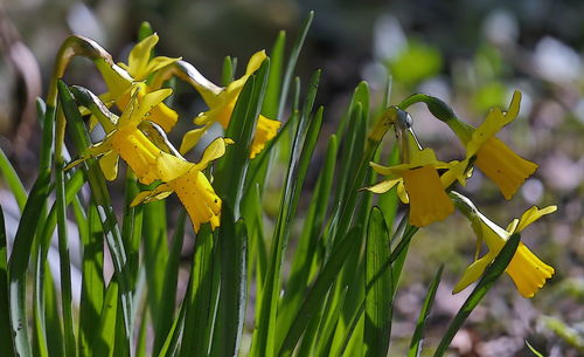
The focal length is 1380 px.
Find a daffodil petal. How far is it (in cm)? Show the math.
Position in the image: (473, 273)
Endpoints: (452, 293), (493, 254)
Apparent size = sqrt((493 - 452)^2 + (293 - 254)^2) = 57 px
Real size: about 2.1 cm
Distance from the camera = focal length * real size / apparent size = 1380 * 2.1 / 57 = 50.8 cm
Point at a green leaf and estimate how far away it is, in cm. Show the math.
Position in the image: (102, 207)
Endpoints: (64, 83), (132, 350)
Apparent size = sqrt((132 - 64)^2 + (350 - 83)^2) = 276 px
Real size: about 10.5 cm
Distance from the camera = focal length * real size / apparent size = 1380 * 10.5 / 276 = 52.5 cm
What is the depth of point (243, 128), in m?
0.544
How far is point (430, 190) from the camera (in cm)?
49.8
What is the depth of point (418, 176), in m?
0.501
